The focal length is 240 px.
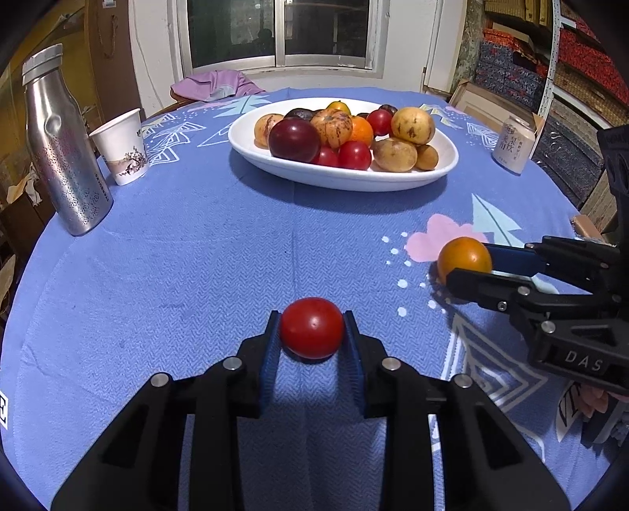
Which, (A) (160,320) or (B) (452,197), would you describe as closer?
(A) (160,320)

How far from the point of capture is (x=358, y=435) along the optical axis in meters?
0.09

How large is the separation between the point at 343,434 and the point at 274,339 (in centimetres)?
5.8

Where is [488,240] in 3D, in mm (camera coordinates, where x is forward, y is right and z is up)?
(177, 162, 17)

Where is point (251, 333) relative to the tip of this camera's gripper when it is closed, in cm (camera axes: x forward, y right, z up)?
(-0.4, -3.3, -0.6)

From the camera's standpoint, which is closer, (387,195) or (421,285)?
(421,285)

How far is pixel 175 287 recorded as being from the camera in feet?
0.47

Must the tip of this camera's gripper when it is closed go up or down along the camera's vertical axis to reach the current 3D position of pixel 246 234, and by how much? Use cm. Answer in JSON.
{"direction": "up", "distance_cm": 5.3}

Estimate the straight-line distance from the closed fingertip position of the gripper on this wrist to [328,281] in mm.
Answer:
31

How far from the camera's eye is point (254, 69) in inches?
40.48

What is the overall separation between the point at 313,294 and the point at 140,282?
12.4 cm

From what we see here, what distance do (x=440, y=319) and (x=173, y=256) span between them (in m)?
0.19

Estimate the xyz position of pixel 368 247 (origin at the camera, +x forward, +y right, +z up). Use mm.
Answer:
(168, 41, 8)

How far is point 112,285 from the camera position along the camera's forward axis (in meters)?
0.14

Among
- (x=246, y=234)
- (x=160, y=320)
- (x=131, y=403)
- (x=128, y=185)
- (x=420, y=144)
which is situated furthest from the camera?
(x=128, y=185)

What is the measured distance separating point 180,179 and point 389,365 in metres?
0.26

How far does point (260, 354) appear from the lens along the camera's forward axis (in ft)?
0.28

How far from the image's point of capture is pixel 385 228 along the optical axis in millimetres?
180

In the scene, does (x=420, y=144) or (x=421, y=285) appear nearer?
(x=421, y=285)

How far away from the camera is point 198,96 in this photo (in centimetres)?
79.5

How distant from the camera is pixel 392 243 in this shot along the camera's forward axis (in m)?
0.17

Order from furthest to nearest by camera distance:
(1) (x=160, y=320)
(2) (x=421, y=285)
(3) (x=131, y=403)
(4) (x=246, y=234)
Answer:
(4) (x=246, y=234) → (2) (x=421, y=285) → (1) (x=160, y=320) → (3) (x=131, y=403)

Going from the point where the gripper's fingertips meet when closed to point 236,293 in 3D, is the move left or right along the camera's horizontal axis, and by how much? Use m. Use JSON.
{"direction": "left", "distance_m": 0.045}

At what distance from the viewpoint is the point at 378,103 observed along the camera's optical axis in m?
0.42

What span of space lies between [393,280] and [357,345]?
0.235 ft

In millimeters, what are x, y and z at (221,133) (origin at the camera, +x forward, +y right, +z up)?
(305, -132, 186)

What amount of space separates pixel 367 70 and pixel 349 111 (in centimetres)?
129.5
